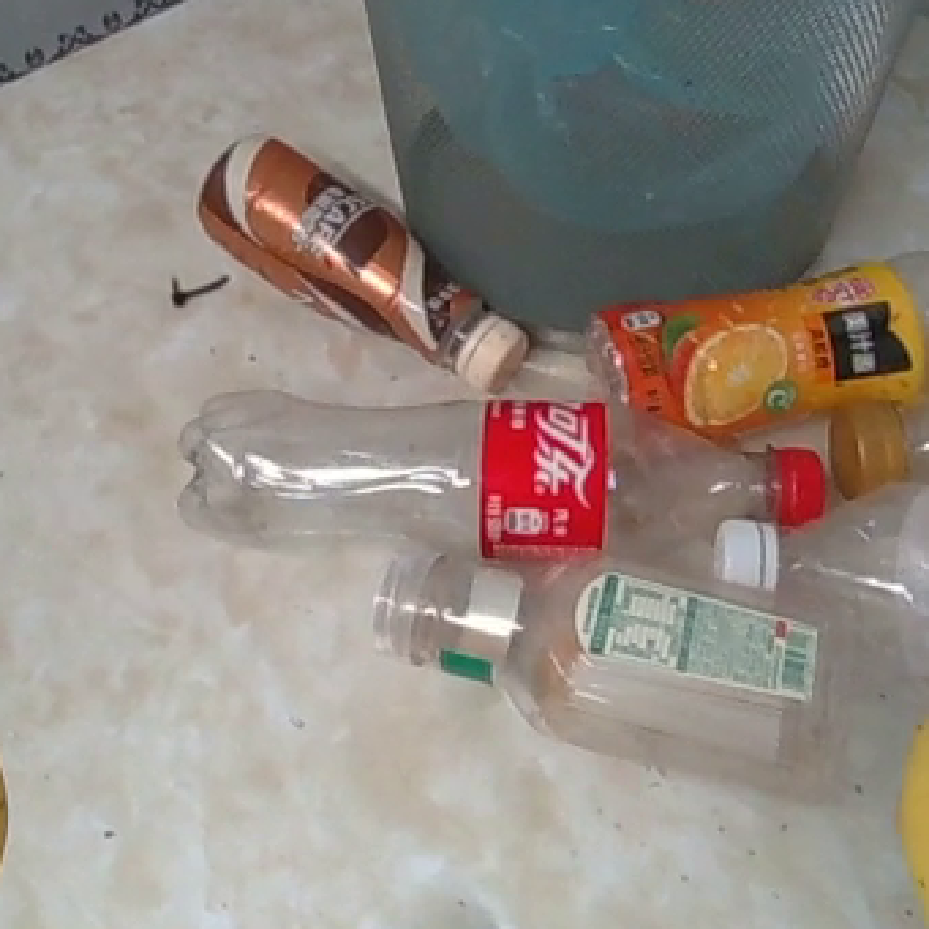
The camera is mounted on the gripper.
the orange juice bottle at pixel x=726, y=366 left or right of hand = Right.
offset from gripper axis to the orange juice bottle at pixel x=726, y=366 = Right by 11.0 centimeters and down by 10.9 centimeters.
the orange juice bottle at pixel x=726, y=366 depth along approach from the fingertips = 30.5 centimeters.
